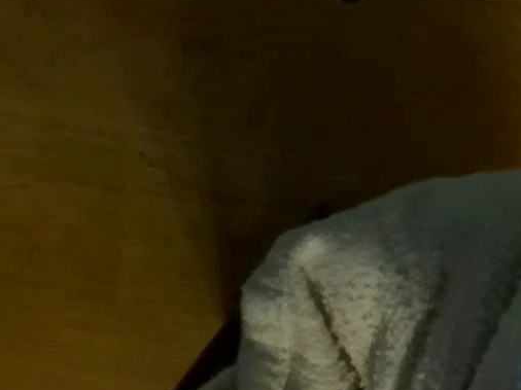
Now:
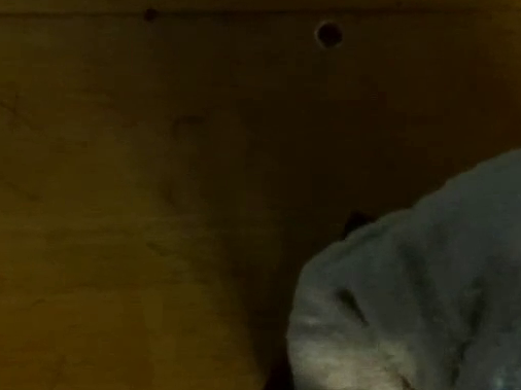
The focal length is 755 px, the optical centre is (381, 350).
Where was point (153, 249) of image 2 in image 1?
[143, 159]
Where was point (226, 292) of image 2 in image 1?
[203, 214]
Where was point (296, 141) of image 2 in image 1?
[297, 86]
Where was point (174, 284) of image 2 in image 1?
[156, 196]
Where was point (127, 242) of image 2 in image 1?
[118, 146]
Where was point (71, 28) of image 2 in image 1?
out of view
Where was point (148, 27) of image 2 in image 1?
out of view
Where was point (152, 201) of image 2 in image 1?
[150, 113]
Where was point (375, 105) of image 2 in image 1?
[378, 68]
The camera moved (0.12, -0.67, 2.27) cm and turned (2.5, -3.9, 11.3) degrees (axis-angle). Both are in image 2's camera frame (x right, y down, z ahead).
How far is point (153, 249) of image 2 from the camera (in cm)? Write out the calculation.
Match in image 1: (143, 159)
Lens distortion: small
Corrected for the turn = (143, 159) rotated by (-2.5, 3.9, -11.3) degrees = (171, 241)
Parallax in x = 171 - 153 = 18 px
Pixels from centre = 171 - 381 = -210 px
Depth = (focal length × move right - pixels from centre × move ahead) / parallax = (755 × 0.12 - (-210) × 2.27) / 18 = (90.6 - (-476.7)) / 18 = 567.3 / 18 = 31.5 cm
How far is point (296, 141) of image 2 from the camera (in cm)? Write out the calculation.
Match in image 1: (297, 86)
Lens distortion: small
Corrected for the turn = (297, 86) rotated by (-2.5, 3.9, -11.3) degrees = (303, 140)
Parallax in x = 303 - 296 = 7 px, too small to triangulate
Estimated depth ≈ 30.0 cm
